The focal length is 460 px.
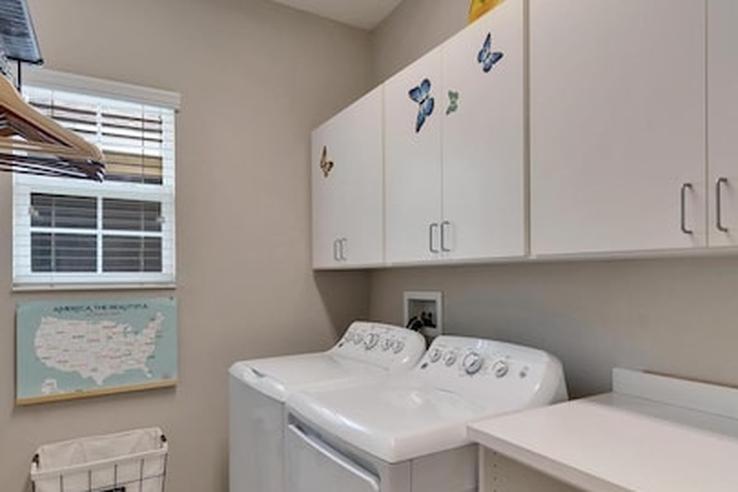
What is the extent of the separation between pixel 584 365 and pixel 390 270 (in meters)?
1.36

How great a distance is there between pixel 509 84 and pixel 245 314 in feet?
5.86

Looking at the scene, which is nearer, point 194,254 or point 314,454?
point 314,454

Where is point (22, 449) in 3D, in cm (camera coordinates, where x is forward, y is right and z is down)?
(205, -150, 90)

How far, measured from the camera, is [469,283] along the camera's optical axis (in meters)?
2.05

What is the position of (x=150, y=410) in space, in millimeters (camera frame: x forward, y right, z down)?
(2278, -1066, 828)

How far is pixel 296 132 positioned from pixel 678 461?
244 centimetres

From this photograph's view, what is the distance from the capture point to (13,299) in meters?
2.11

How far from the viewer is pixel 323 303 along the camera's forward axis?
9.04 feet

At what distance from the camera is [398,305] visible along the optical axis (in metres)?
2.56

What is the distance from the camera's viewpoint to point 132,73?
7.92 feet

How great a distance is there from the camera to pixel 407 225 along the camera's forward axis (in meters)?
1.89

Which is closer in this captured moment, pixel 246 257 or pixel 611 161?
pixel 611 161

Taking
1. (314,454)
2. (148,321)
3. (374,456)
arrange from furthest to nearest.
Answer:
1. (148,321)
2. (314,454)
3. (374,456)

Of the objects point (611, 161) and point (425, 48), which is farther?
point (425, 48)

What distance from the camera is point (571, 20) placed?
1.26m

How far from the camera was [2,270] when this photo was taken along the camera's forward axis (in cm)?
211

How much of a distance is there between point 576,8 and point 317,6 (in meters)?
1.90

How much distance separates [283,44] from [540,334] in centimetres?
214

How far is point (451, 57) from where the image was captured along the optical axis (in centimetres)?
169

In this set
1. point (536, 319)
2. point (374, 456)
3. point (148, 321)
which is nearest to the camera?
point (374, 456)

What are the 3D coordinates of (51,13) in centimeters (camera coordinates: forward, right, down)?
(229, -137, -99)

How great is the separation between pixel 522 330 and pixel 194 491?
1864 millimetres
